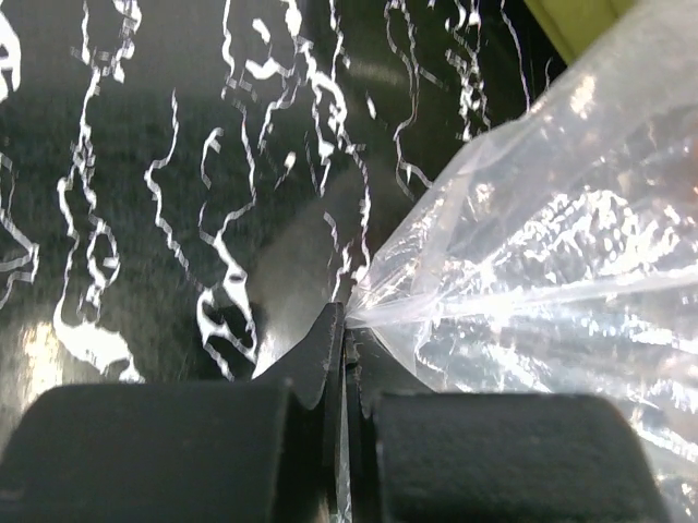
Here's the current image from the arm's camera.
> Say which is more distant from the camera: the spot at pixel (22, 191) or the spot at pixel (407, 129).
the spot at pixel (407, 129)
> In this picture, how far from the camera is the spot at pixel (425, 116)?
around 25.4 centimeters
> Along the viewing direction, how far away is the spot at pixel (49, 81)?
around 17.5 centimeters
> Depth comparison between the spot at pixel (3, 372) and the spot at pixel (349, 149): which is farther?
the spot at pixel (349, 149)
